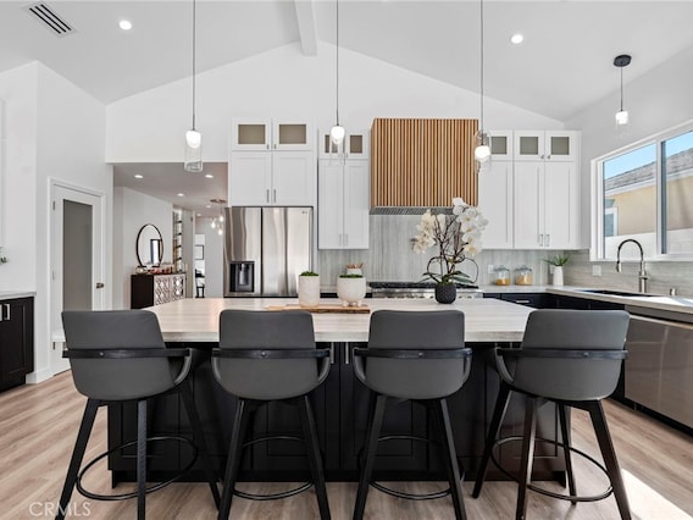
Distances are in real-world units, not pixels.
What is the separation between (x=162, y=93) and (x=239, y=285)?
103 inches

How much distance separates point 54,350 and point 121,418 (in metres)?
2.74

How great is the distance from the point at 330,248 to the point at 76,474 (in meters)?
3.24

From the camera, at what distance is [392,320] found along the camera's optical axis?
160cm

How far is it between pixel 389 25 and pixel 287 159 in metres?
1.70

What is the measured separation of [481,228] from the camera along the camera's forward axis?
2.54 metres

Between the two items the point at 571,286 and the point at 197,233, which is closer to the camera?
the point at 571,286

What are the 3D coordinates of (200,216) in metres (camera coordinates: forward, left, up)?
(11.44, 4.07, 1.21)

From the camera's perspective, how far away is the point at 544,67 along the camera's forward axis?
4044 mm

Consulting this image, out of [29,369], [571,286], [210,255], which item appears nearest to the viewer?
[29,369]

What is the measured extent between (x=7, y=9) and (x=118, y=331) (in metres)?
3.34

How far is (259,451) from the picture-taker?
209cm

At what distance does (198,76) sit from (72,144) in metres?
1.60

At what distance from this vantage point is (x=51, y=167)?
13.3 ft

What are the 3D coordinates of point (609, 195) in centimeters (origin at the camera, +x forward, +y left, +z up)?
(436, -274, 67)

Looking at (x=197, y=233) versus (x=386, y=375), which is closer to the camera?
(x=386, y=375)

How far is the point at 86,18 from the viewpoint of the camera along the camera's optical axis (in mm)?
3575

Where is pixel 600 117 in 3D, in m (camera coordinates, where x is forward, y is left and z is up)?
(4.27, -2.60, 1.45)

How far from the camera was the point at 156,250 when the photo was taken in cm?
812

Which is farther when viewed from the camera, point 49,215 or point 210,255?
point 210,255

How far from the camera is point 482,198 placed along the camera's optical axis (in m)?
4.66

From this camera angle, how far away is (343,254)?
4.93 metres

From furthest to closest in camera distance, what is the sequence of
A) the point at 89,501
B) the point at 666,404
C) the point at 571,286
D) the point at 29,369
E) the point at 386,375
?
1. the point at 571,286
2. the point at 29,369
3. the point at 666,404
4. the point at 89,501
5. the point at 386,375
